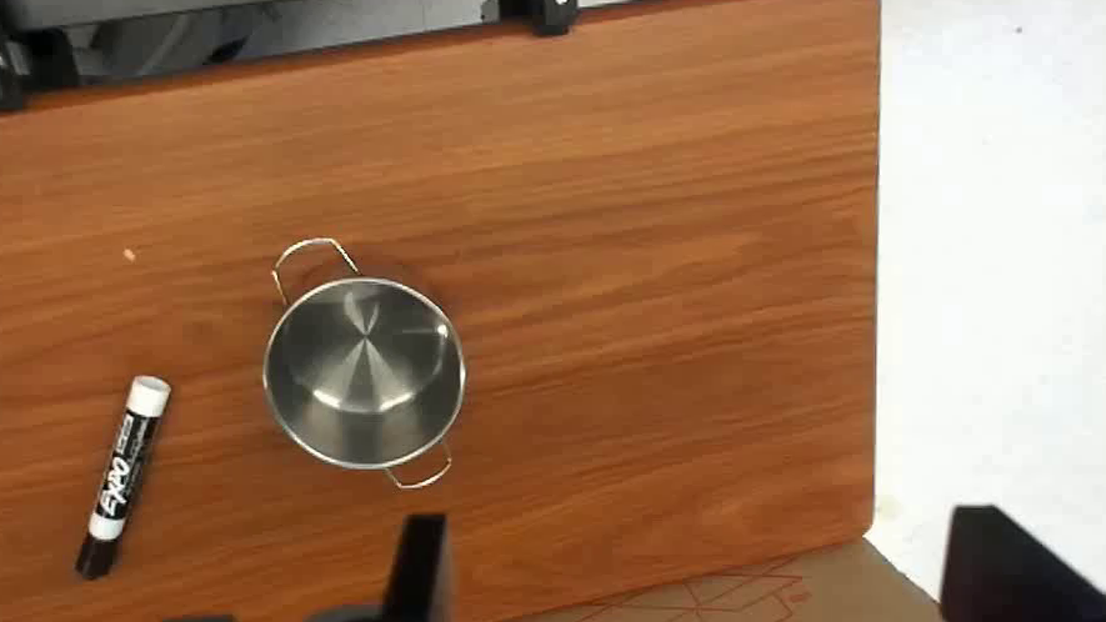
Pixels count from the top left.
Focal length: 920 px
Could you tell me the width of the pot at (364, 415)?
10.0 centimetres, roughly.
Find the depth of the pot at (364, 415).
Close to 48.9 centimetres.
